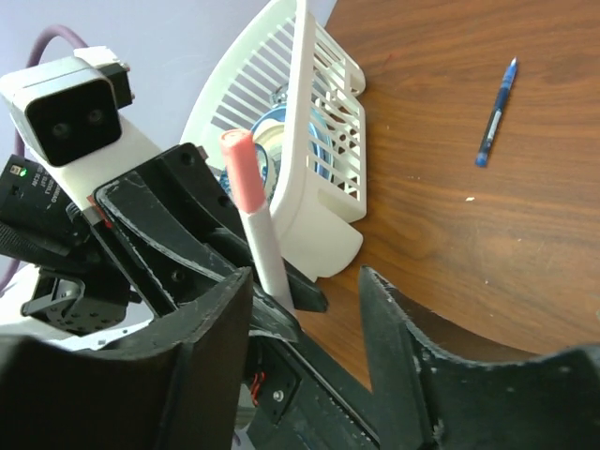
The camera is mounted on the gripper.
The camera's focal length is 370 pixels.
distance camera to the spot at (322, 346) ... 46.0 cm
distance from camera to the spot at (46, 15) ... 52.9 cm
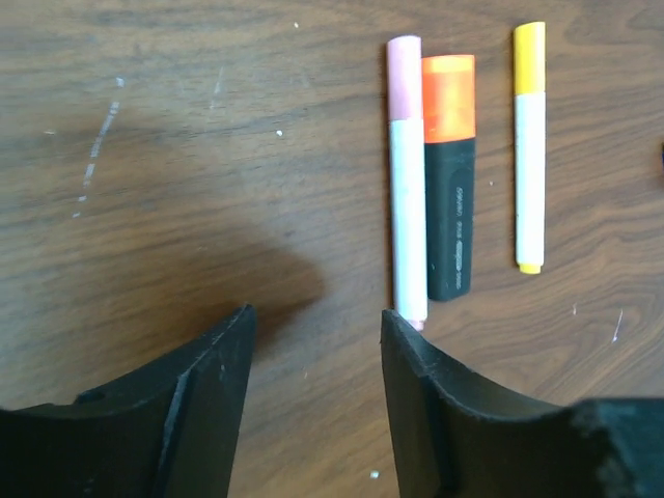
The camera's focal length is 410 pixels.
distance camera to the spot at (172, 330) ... 14.5 cm
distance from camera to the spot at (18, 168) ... 11.5 cm
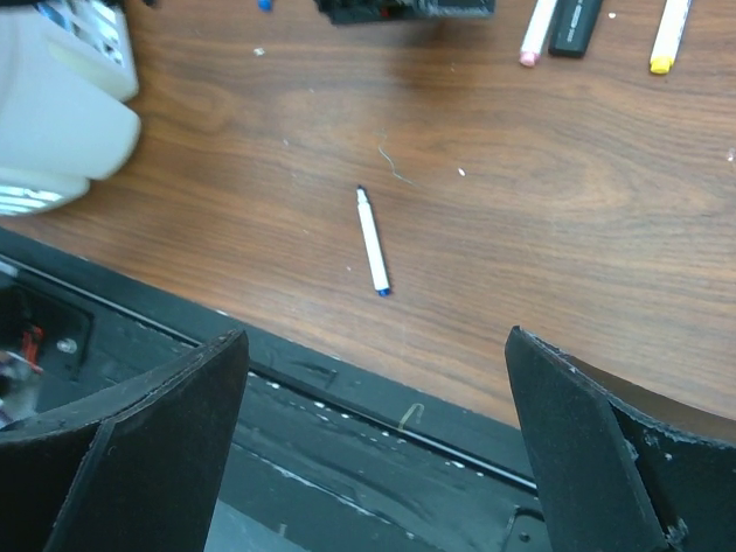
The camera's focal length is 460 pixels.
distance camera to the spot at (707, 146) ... 27.8 cm
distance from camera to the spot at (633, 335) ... 28.6 cm
